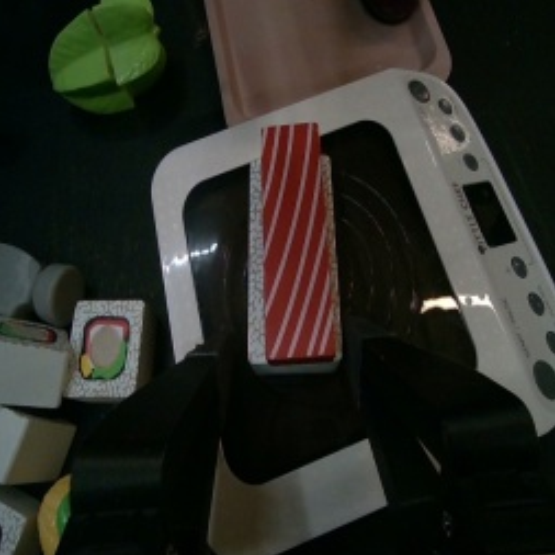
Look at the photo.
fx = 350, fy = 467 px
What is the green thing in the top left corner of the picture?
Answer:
A green toy fruit or vegetable
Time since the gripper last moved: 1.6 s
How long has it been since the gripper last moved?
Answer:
1.6 seconds
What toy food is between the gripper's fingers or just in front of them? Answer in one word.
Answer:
Sushi
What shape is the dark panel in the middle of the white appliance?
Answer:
It is a square with rounded corners.
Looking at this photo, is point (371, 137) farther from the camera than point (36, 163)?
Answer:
No.
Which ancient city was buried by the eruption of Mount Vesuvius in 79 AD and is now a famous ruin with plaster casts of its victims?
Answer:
The city was Pompeii, in what is now Italy.
